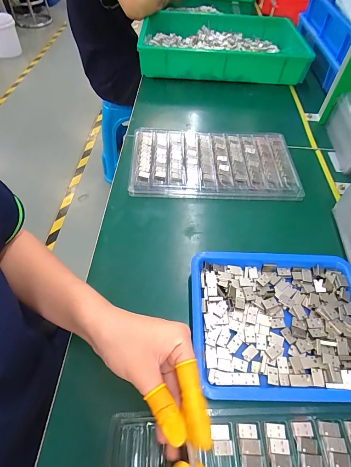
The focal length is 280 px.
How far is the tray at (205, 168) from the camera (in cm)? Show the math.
Endpoints: (130, 163), (296, 169)
Actual size ≈ 30.7 cm
Size in pixels = √((296 − 130)² + (169 − 163)²) = 166 px
Distance from the camera = focal length × actual size / size in pixels = 280 × 30.7 / 166 = 51.8 cm
